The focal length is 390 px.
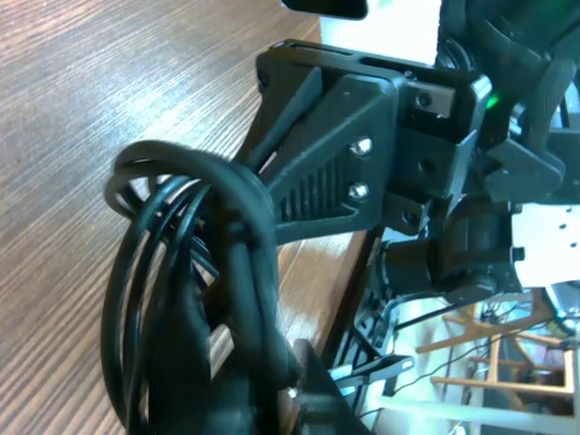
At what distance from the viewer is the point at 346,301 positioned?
0.434 m

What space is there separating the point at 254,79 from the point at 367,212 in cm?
27.2

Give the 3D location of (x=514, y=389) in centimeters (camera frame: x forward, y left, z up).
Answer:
(204.0, -115.7, -88.9)

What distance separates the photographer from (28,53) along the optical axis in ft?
0.803

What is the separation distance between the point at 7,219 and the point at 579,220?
40.9 cm

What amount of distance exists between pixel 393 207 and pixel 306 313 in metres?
0.237

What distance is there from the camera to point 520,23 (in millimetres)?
184

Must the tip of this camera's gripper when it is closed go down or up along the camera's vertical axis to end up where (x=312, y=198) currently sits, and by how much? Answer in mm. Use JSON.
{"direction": "up", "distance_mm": 41}

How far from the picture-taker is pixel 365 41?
6.25 inches

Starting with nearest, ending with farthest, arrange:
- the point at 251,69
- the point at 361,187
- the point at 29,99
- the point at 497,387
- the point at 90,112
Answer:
the point at 361,187
the point at 29,99
the point at 90,112
the point at 251,69
the point at 497,387

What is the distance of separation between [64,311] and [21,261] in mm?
38

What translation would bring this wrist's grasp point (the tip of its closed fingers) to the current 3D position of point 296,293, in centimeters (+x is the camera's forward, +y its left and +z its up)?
(28.5, -1.0, -3.9)

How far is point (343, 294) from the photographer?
43.4 centimetres

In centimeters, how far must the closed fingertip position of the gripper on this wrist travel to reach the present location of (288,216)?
6.4

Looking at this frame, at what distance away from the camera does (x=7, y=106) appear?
230 mm

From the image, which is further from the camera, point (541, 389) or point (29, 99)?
point (541, 389)

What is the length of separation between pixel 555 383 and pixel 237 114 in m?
2.377

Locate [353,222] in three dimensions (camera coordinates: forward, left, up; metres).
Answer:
(0.168, -0.027, -0.002)

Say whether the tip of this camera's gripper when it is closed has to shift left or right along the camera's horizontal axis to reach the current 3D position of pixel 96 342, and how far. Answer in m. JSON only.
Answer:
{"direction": "left", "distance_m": 0.118}

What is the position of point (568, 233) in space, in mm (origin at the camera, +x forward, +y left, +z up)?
(323, -226, -13)

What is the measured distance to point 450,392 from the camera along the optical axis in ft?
7.253

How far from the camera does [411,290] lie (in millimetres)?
428

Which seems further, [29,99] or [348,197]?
[29,99]

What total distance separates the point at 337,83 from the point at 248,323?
0.325ft

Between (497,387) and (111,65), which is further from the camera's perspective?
(497,387)

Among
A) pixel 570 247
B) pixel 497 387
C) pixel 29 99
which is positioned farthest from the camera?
pixel 497 387

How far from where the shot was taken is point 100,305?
9.78 inches
